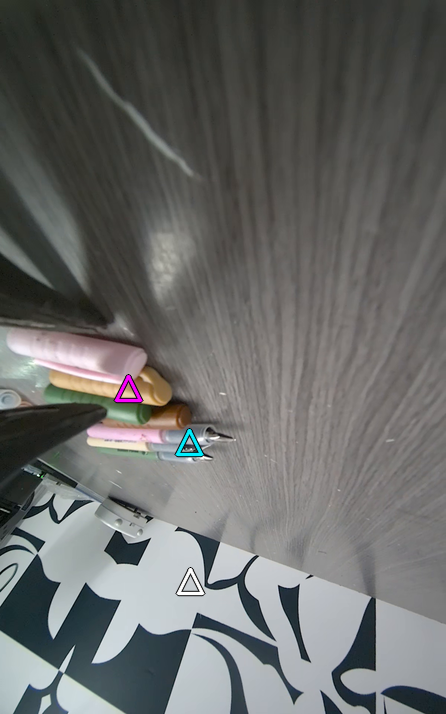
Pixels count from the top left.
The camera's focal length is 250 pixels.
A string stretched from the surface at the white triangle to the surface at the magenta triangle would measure 68.3 centimeters.
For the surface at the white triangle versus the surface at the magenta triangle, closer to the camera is the surface at the magenta triangle.
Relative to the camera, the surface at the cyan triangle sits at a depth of 13.2 centimeters.
